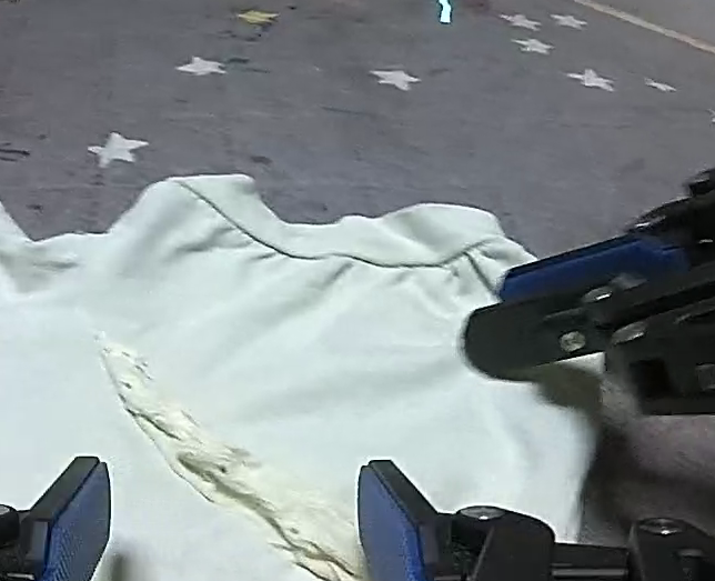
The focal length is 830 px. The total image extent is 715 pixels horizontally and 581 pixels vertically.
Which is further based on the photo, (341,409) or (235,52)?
(235,52)

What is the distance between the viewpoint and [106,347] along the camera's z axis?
0.737 ft

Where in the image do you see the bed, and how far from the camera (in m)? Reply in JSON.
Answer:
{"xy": [341, 74], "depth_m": 0.396}

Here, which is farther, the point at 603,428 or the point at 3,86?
the point at 3,86

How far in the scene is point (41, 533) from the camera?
10.7 centimetres

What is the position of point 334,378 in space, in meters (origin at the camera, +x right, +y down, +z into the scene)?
(-0.006, 0.024, 0.222)

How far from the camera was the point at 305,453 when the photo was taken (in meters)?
0.207

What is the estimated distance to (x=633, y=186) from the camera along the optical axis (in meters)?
0.339

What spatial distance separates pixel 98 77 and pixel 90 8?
0.102m

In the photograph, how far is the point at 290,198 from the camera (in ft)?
1.012

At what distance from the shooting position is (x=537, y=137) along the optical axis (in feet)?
1.187

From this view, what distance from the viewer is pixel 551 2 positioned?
1.694 ft

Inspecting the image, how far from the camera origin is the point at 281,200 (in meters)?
0.306

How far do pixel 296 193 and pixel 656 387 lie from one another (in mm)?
176

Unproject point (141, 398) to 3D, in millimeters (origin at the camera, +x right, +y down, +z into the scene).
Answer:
(-56, 29, 212)

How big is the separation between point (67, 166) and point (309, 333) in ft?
0.466

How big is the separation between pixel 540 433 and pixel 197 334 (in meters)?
0.099

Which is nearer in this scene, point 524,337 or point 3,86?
point 524,337
